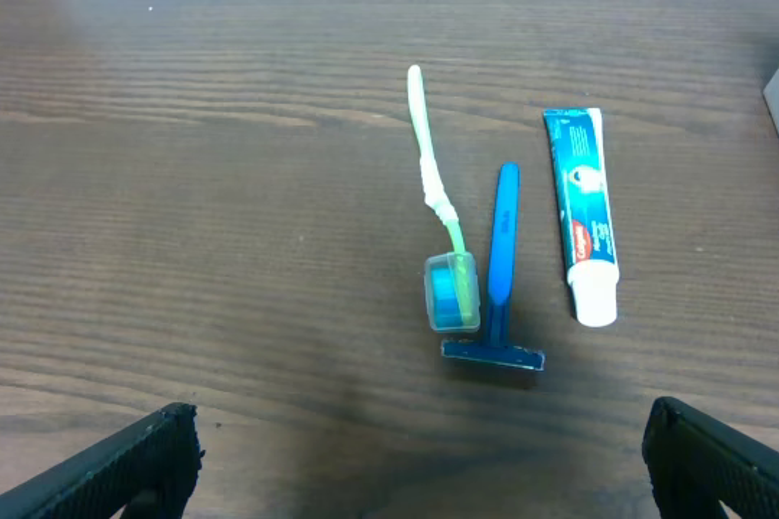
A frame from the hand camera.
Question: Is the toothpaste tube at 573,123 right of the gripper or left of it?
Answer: right

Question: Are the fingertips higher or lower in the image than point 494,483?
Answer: higher

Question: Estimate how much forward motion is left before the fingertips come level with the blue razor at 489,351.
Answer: approx. 88 mm

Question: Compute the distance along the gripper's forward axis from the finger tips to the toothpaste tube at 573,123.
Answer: approx. 193 mm

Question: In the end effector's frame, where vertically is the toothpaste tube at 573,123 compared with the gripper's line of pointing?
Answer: up: 27 mm

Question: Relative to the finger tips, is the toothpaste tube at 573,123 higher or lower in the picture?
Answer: higher

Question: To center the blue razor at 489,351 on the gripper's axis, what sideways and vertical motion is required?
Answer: right: 33 mm; down: 48 mm

